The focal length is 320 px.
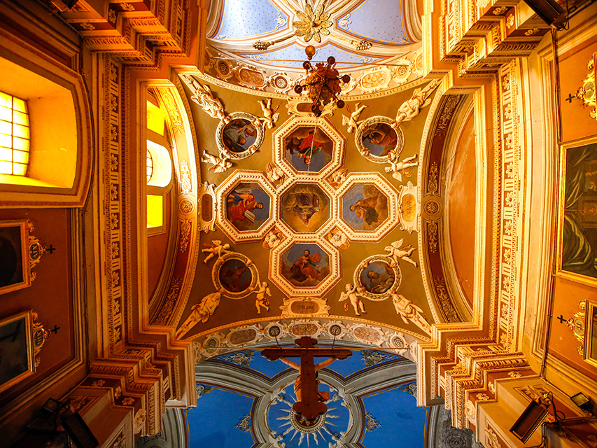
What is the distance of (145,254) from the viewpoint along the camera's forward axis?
778 cm

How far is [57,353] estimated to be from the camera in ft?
18.6

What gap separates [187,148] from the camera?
34.3 feet

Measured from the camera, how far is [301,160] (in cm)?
1130

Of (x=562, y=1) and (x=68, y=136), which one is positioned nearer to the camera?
(x=562, y=1)

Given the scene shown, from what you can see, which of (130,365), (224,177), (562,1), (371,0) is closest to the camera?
(562,1)

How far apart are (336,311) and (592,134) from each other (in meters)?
8.10

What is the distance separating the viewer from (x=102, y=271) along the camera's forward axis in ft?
21.4

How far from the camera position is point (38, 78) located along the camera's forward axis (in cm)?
513

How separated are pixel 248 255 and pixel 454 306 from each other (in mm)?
6750

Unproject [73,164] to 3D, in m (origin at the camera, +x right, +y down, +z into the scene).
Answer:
(-3.91, -1.04, 5.71)

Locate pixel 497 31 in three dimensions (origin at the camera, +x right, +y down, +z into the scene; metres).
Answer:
(3.65, -3.54, 5.88)

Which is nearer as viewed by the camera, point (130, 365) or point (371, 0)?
point (130, 365)

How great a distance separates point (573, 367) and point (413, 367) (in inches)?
237

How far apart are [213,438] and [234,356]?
3197 mm

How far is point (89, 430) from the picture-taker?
194 inches

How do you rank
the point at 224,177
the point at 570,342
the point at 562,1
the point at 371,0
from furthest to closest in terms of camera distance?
the point at 224,177
the point at 371,0
the point at 570,342
the point at 562,1

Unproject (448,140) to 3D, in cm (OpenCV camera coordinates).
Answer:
(469, -260, 1001)

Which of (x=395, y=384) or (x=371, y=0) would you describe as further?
(x=395, y=384)

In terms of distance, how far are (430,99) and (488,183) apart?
3511 millimetres

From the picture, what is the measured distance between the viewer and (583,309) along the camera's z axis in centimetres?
528

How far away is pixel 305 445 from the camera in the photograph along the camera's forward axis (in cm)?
1175

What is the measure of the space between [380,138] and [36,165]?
29.6 feet
